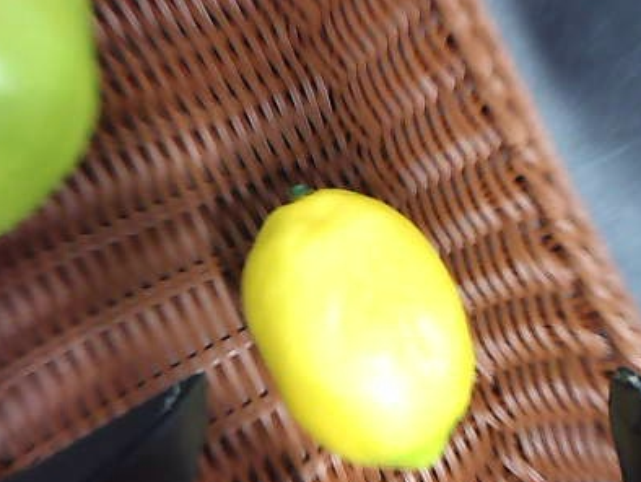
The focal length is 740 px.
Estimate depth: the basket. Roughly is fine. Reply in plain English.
About 25 cm.

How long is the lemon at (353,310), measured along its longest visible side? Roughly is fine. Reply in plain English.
Probably 8 cm.

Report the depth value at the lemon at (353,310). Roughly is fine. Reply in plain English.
Estimated at 18 cm.

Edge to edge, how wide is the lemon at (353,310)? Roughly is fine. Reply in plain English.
Close to 5 cm.

